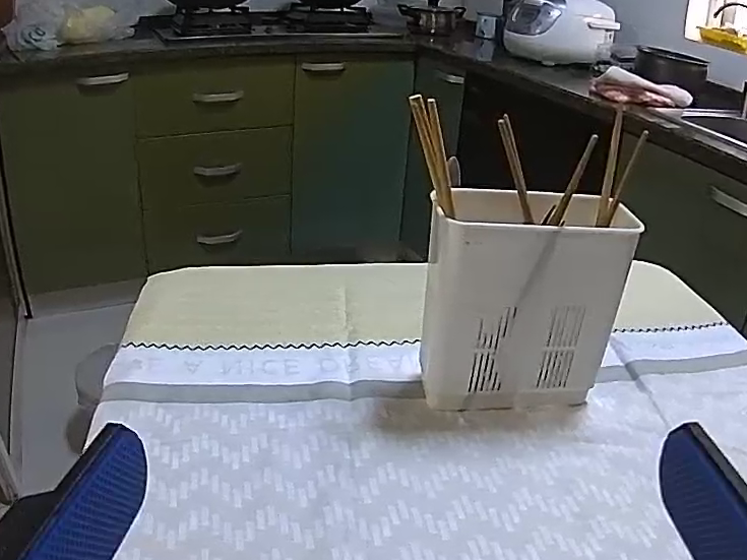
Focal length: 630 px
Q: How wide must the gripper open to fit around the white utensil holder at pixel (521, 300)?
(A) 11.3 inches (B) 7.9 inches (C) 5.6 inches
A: C
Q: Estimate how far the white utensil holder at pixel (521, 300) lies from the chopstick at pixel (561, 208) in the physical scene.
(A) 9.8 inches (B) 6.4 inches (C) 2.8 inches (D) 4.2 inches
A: C
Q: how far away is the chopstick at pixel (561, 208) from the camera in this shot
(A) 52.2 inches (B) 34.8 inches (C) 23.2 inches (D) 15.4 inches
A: D
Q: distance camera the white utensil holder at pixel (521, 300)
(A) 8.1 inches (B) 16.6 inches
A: B
